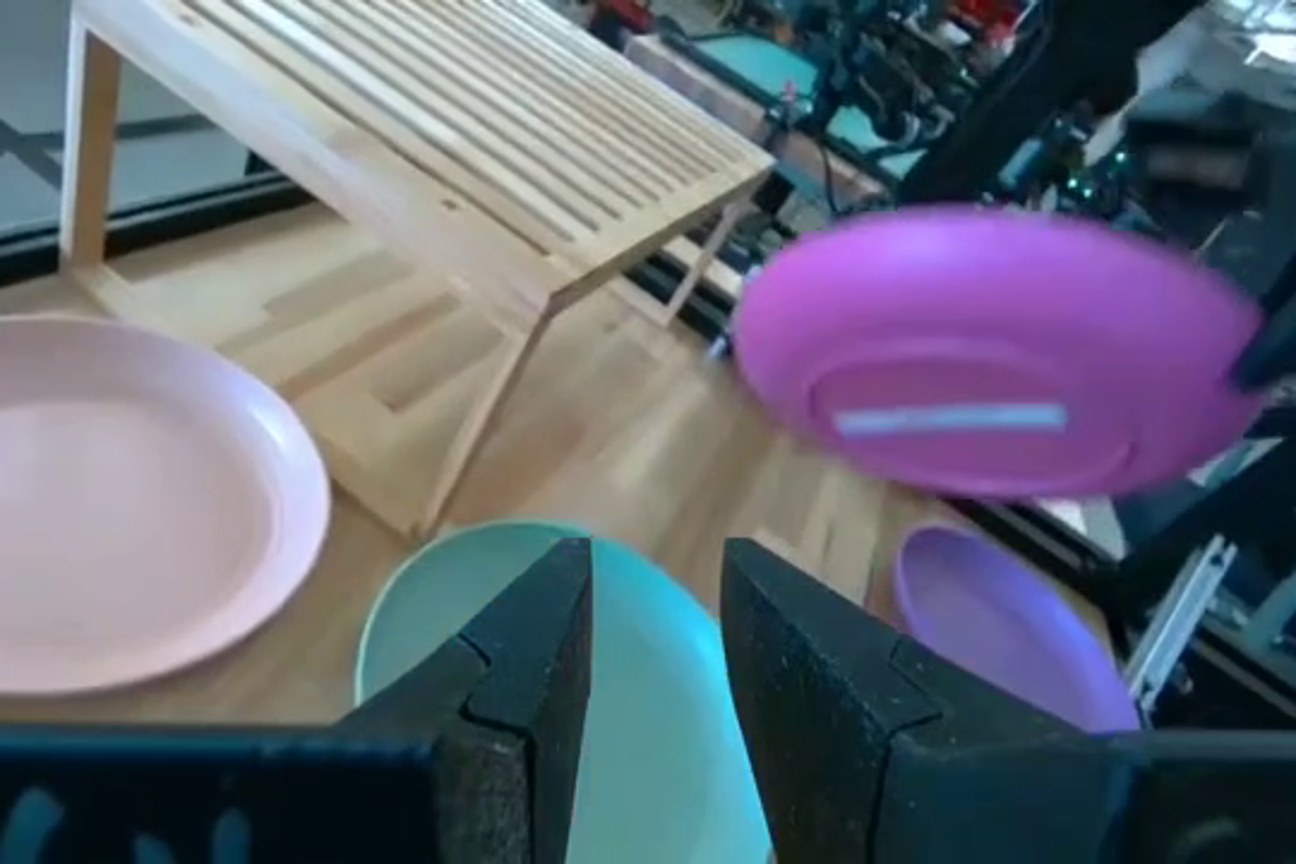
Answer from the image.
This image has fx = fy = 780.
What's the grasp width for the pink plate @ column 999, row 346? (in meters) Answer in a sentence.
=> A grasp on the pink plate @ column 999, row 346 requires a jaw opening of about 0.098 m.
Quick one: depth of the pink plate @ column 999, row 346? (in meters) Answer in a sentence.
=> The distance between the lens and the pink plate @ column 999, row 346 is 0.238 m.
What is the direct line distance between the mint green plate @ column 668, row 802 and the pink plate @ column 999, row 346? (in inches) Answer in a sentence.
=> The 3D distance between the mint green plate @ column 668, row 802 and the pink plate @ column 999, row 346 comes to 9.7 in.
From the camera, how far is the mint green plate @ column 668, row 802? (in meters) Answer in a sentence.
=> The mint green plate @ column 668, row 802 is at a depth of 0.357 m.
